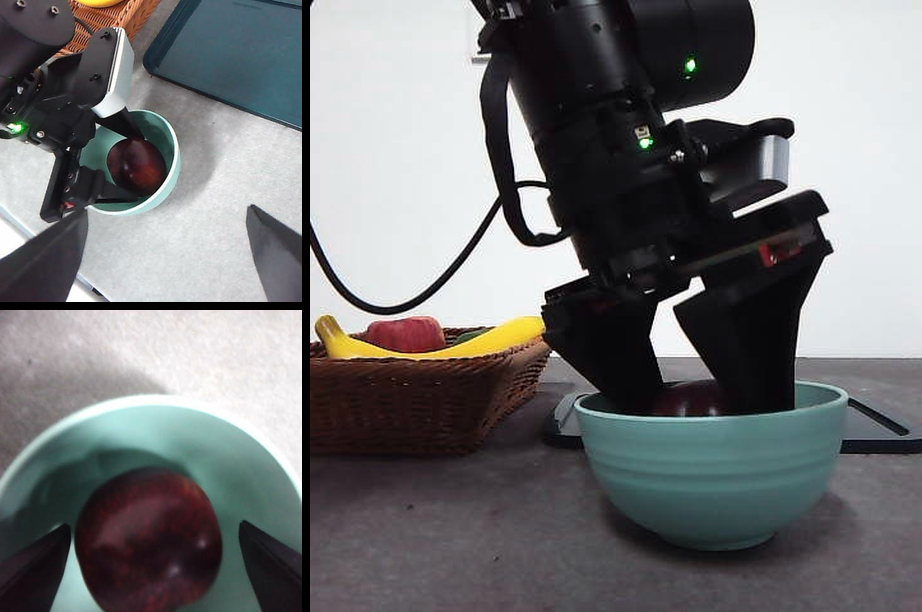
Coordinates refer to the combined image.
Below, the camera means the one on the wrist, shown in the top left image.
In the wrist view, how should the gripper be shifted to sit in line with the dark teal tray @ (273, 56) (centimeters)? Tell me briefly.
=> Just 12.7 centimetres to the right and 2.7 centimetres up.
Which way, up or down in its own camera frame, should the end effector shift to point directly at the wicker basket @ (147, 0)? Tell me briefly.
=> Up, toward the wicker basket @ (147, 0).
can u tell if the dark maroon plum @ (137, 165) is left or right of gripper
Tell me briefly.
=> Left for the dark maroon plum @ (137, 165).
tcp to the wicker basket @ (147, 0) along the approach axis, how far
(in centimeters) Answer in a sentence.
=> The wicker basket @ (147, 0) is 38.7 centimetres ahead.
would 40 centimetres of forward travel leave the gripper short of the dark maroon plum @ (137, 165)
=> No.
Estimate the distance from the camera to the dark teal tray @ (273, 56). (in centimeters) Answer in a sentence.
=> It's 38.2 centimetres away.
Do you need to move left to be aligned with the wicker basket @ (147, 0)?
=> Yes.
